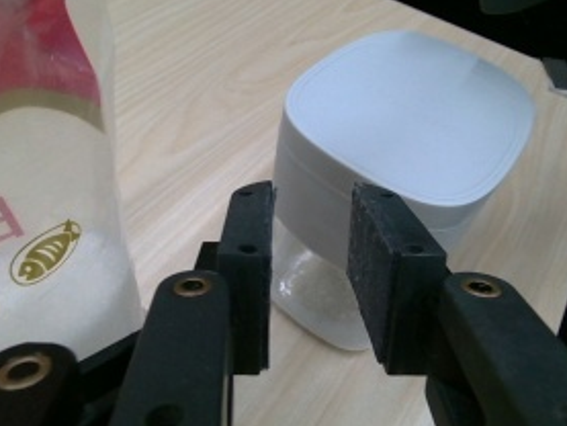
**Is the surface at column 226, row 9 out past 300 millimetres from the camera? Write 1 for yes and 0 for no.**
1

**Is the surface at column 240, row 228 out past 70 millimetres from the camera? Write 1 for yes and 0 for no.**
1

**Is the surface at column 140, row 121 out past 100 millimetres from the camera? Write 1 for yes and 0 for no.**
1

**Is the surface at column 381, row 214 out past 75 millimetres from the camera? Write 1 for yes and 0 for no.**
1

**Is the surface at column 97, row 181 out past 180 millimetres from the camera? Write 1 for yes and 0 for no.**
0

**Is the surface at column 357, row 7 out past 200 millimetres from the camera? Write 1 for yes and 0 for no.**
1

